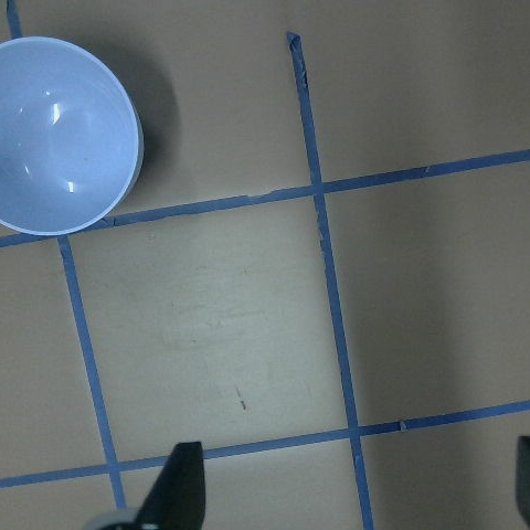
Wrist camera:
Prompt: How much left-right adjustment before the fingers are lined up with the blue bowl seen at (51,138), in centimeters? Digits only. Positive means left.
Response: 24.9

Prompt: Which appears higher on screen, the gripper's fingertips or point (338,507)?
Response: The gripper's fingertips

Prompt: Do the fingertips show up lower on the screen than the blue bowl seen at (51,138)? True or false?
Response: True

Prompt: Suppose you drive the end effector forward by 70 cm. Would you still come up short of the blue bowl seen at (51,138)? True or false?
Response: False

